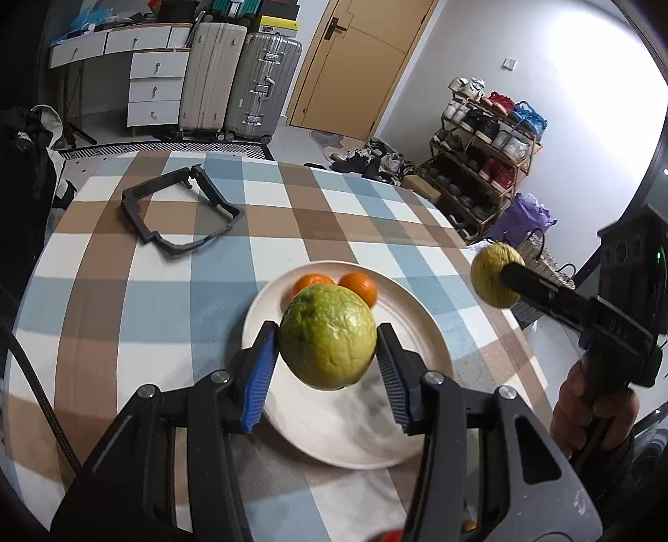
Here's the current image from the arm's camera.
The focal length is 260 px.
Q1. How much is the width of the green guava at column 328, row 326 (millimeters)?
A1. 43 mm.

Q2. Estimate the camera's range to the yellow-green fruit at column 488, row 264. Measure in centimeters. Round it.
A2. 16 cm.

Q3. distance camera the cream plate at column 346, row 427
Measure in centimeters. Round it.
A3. 17 cm.

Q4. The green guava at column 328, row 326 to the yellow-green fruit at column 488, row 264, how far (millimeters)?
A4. 133 mm.

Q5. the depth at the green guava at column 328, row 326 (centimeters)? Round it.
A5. 10 cm.

